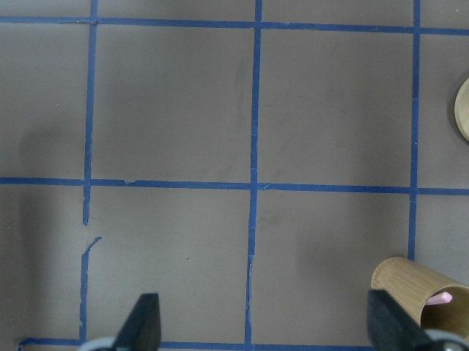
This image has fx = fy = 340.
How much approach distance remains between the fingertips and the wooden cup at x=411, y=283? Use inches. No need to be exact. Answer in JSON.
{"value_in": 10}

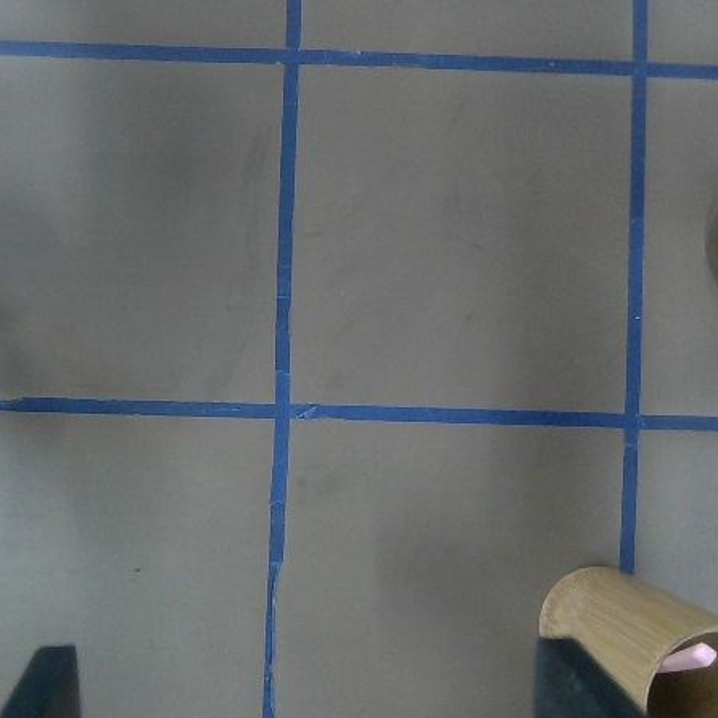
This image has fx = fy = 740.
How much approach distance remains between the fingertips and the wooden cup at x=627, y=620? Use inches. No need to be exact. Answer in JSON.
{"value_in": 10}

